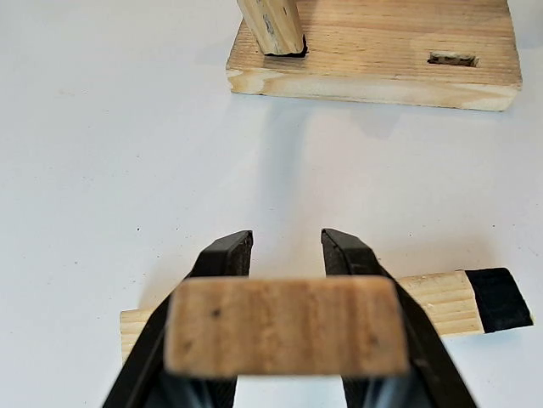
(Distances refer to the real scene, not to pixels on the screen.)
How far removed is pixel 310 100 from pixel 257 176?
85 mm

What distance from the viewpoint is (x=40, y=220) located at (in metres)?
0.222

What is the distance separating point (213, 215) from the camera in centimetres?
20.2

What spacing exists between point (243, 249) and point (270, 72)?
17.8cm

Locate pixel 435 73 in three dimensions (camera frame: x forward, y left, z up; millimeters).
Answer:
(187, -113, 107)

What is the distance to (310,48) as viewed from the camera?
0.693ft

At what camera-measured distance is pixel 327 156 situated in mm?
206

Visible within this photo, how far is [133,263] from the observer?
19.7 cm

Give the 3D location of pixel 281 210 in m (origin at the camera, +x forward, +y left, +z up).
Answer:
(0.195, -0.001, 0.008)

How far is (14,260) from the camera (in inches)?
8.34

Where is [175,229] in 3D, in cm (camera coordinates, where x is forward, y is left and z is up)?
(20.2, 8.3, -0.7)

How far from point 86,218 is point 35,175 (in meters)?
0.082

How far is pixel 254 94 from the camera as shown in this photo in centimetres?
23.3

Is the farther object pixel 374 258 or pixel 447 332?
pixel 447 332

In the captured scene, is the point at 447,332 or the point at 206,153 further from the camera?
the point at 206,153

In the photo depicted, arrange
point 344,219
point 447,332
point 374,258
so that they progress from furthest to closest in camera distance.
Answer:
1. point 344,219
2. point 447,332
3. point 374,258

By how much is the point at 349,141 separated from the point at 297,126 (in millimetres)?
46

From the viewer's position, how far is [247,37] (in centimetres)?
22.6

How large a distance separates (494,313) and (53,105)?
418 mm

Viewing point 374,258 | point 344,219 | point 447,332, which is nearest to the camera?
point 374,258

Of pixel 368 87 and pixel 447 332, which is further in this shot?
pixel 368 87

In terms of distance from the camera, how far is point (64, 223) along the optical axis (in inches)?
8.58

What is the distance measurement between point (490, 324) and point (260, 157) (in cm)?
18.6
